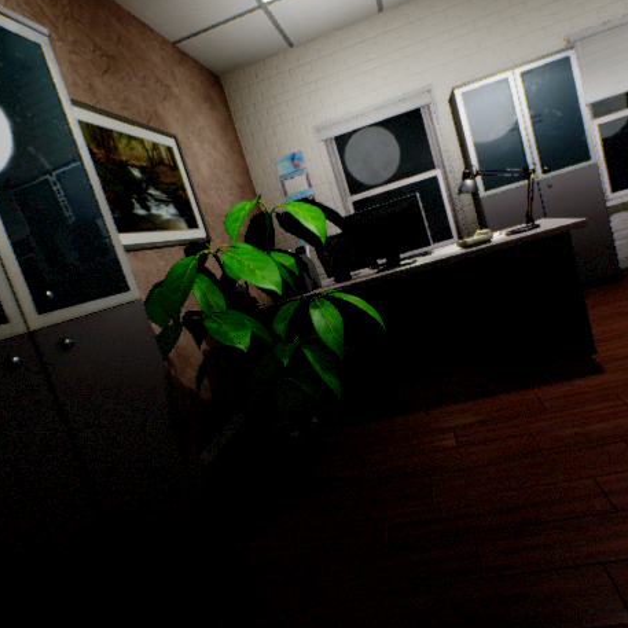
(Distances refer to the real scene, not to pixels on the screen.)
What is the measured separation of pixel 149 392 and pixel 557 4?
512 centimetres

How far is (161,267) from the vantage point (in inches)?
119

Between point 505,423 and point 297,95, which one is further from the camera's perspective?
point 297,95

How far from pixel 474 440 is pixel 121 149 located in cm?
276

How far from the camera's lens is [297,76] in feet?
15.8

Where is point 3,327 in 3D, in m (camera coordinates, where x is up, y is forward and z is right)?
(-0.03, 1.26, -0.84)

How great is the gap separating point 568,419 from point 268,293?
1852 mm

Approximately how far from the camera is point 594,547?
4.45ft

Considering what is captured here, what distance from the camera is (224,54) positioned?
450 centimetres

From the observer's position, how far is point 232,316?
7.13 ft

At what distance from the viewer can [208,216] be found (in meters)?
3.86

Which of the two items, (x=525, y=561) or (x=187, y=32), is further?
(x=187, y=32)

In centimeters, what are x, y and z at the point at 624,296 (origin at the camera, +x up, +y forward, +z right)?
(16, 361, 268)

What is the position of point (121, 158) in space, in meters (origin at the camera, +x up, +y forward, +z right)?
(1.00, 2.88, -1.22)

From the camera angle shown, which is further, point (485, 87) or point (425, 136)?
point (425, 136)

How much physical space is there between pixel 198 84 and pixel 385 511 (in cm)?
425

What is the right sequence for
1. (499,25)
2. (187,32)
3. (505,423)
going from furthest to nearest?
(499,25)
(187,32)
(505,423)

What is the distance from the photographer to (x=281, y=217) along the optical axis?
2.57 m

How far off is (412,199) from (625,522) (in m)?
1.94

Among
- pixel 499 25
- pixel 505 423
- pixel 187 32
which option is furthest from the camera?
pixel 499 25

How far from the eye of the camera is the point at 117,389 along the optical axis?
1601mm

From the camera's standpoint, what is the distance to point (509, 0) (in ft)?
13.8

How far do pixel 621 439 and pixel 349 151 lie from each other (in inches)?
162
